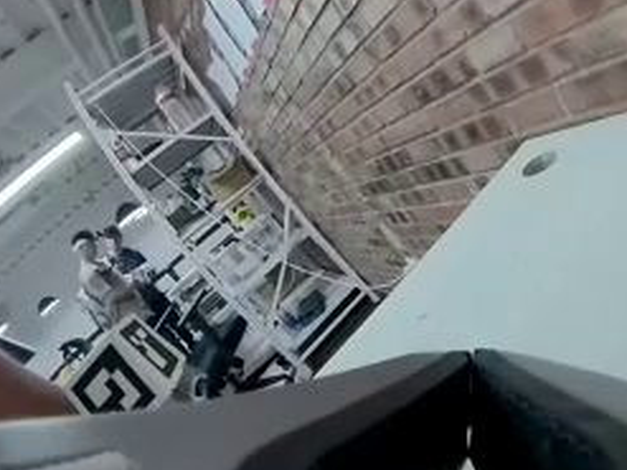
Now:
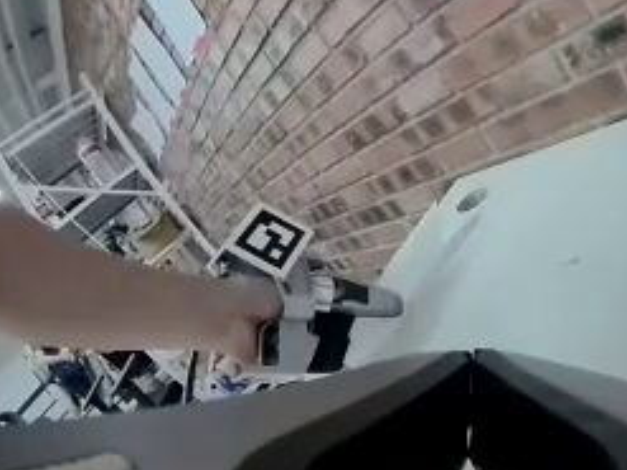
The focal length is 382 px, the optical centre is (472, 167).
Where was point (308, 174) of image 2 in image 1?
[375, 126]
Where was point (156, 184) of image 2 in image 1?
[230, 130]
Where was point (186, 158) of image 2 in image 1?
[259, 107]
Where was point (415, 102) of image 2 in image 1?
[485, 57]
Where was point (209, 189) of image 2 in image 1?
[281, 136]
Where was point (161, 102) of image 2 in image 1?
[234, 53]
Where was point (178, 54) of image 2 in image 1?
[250, 5]
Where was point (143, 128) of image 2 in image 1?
[218, 77]
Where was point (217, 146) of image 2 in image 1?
[288, 95]
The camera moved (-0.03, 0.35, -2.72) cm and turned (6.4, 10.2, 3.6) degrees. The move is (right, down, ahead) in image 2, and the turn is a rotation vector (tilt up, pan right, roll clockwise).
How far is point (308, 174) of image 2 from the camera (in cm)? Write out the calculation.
In image 1: (375, 126)
Lens distortion: too large to triangulate
Depth by eye ~ 94.8 cm
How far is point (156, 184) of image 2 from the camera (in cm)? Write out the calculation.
In image 1: (230, 130)
Lens distortion: too large to triangulate
Depth by eye ~ 164.0 cm
